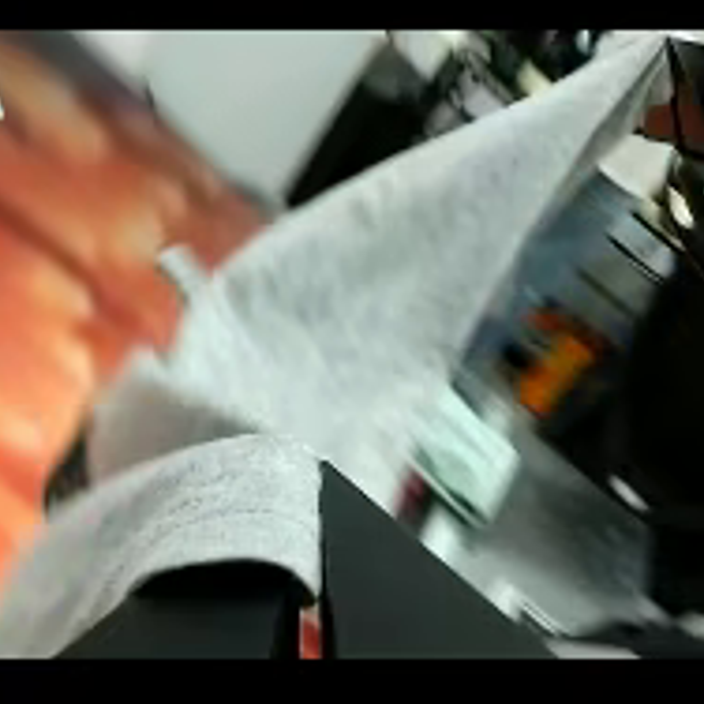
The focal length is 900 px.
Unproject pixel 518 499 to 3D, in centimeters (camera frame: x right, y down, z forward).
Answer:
(21.2, 18.9, 115.7)

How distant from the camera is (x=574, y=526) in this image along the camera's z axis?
1.188m

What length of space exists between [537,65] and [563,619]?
186.0 cm

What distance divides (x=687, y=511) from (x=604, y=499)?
0.517 metres

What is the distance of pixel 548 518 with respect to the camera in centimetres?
116.5

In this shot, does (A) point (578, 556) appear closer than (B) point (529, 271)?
Yes

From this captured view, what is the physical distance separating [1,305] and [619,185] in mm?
1788

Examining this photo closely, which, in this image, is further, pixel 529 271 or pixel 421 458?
pixel 529 271

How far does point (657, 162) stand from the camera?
2.253 metres

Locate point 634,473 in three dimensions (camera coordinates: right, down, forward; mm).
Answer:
(557, 241, 1805)

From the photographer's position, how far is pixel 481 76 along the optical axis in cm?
247.5

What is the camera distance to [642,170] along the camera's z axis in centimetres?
226.7

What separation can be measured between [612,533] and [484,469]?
0.828 ft

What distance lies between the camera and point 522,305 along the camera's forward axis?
8.143ft

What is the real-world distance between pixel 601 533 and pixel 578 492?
0.225 feet

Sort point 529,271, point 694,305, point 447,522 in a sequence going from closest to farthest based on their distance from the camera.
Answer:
1. point 447,522
2. point 694,305
3. point 529,271

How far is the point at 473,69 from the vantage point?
2.486 meters

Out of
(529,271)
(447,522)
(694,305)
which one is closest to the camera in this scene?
(447,522)

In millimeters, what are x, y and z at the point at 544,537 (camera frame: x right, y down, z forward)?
(239, 231, 1129)

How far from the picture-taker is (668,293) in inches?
65.37

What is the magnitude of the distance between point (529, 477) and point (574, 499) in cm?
7.9

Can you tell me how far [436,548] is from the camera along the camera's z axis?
99.4cm

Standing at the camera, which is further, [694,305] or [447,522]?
[694,305]
